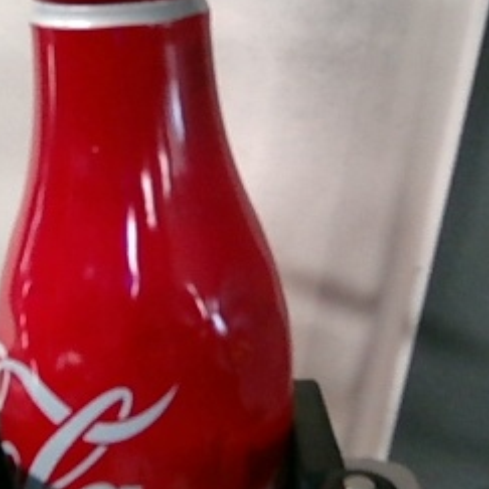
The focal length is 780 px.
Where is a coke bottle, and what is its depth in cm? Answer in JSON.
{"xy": [141, 272], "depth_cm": 11.0}
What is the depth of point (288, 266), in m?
0.20
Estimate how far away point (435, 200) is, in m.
0.19
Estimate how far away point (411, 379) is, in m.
0.20
